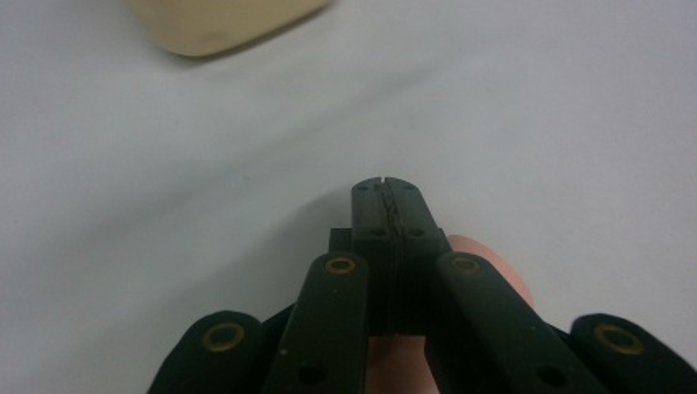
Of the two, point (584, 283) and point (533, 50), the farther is point (533, 50).
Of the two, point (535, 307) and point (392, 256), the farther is point (535, 307).
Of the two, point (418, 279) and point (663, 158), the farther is point (663, 158).
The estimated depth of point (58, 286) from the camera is 10.9 cm.
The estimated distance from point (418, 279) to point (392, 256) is 0.7 cm.
